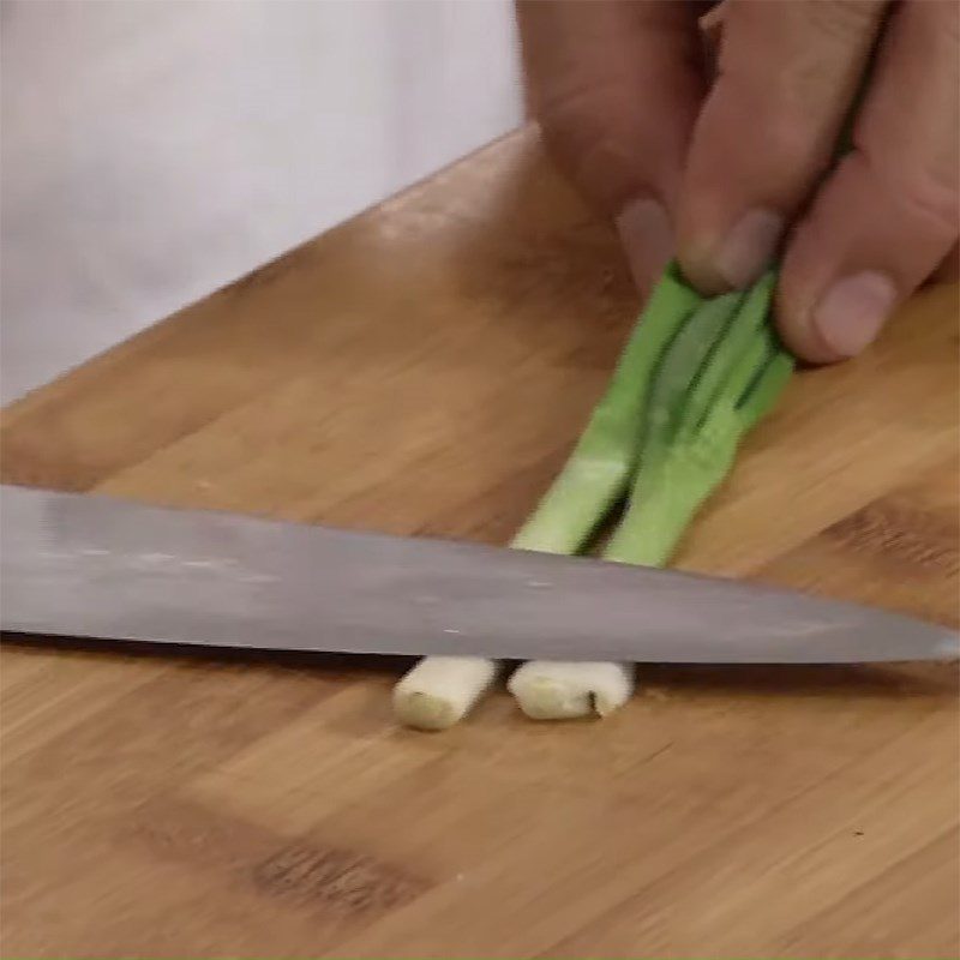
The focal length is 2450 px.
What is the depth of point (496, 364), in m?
0.420
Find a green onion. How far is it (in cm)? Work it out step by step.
Location: (639, 459)
Endpoints: (437, 729), (768, 275)
Apparent size = sqrt((768 - 437)^2 + (729 - 275)^2) = 562 px
Physical size ≈ 8.9 cm
Distance from the camera = focal length * physical size / apparent size = 2450 * 8.9 / 562 = 38.8 cm
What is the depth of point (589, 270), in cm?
44.0
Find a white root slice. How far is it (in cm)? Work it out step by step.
Location: (571, 689)
Endpoints: (508, 689), (634, 684)
Apparent size = sqrt((634 - 508)^2 + (689 - 684)^2) = 126 px
Physical size ≈ 1.8 cm
Distance from the camera = focal length * physical size / apparent size = 2450 * 1.8 / 126 = 35.0 cm
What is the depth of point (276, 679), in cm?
36.6
